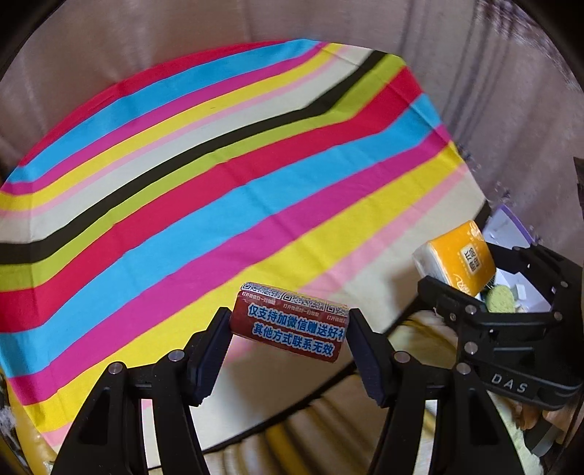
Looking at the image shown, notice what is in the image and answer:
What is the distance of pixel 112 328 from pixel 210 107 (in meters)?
0.44

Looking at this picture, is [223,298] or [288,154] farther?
[288,154]

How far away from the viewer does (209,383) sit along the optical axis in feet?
0.24

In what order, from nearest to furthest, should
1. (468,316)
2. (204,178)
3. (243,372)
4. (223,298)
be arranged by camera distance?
(468,316) → (243,372) → (223,298) → (204,178)

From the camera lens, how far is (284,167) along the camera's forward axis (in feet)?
0.97

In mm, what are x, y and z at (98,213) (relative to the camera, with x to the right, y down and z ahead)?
(-303, -60, 260)

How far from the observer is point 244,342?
0.18 meters

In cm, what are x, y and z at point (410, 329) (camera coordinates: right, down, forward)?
(10.9, 6.9, 16.6)

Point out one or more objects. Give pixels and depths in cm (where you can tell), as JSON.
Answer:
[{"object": "green sponge", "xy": [502, 298]}, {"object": "dark red tissue pack", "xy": [289, 322], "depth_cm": 10.5}, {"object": "purple-rimmed box", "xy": [511, 227]}, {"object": "striped cloth", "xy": [204, 182], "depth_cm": 28.3}, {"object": "orange pack", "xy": [457, 263], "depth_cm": 11.7}]

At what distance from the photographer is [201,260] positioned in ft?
0.73

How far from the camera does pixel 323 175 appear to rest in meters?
0.29

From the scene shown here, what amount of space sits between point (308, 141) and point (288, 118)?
93 mm

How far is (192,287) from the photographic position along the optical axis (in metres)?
0.21

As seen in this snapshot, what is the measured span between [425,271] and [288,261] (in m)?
0.13

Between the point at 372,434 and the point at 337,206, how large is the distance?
23.4 cm

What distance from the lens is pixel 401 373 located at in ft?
0.20

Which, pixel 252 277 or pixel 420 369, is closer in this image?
pixel 420 369

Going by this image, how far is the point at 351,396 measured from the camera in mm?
133
